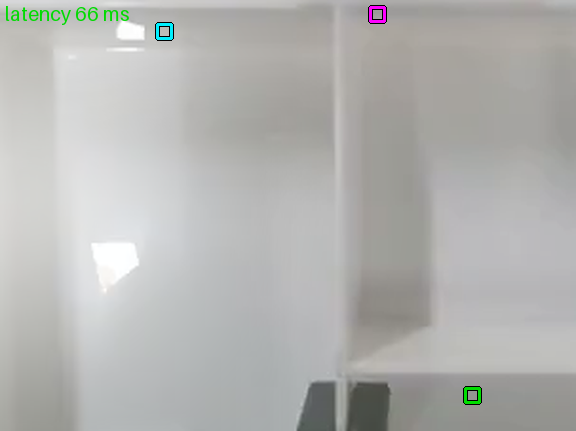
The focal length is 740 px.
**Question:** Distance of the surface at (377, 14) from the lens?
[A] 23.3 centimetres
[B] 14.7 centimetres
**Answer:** [B]

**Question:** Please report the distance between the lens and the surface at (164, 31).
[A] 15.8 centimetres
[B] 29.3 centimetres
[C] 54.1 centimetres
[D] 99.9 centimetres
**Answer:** [A]

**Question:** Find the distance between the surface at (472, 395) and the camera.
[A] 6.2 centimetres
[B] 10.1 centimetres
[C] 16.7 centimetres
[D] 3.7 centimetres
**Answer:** [C]

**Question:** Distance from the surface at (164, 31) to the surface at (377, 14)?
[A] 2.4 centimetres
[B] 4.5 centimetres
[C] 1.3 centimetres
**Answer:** [B]

